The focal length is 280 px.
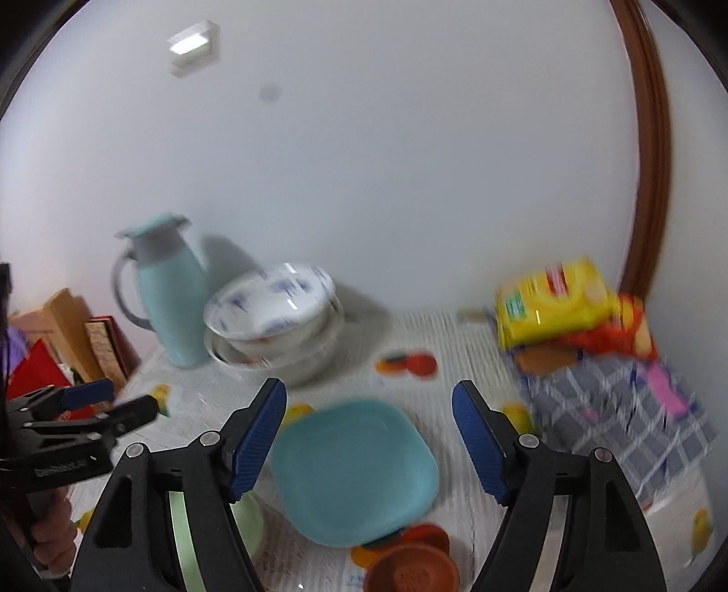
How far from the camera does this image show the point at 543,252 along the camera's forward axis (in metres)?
0.41

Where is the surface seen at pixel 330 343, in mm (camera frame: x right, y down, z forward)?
(-48, 39, 334)

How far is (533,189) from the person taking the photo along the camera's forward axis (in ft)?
1.18

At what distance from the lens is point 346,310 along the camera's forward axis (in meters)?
0.48

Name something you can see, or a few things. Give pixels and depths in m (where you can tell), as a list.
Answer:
- yellow packet (551, 303): 0.317 m
- blue plate (355, 469): 0.241 m
- brown bowl (412, 572)
- checked cloth (624, 410)

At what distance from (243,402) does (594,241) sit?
63.6cm

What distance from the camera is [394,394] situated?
324 millimetres

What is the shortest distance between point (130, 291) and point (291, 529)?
63.5 cm

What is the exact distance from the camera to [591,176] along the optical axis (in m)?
0.33

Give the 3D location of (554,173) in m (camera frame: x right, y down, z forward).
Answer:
(0.297, -0.221, 0.340)

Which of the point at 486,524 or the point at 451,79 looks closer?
the point at 486,524

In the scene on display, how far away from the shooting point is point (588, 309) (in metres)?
0.28

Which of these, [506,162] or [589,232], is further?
[589,232]

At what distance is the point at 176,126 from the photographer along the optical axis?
31.9 cm

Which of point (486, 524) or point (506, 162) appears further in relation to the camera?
point (506, 162)

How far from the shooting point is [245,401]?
0.32 metres

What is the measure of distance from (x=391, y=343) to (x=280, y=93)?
413mm

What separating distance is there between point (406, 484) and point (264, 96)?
1.714ft
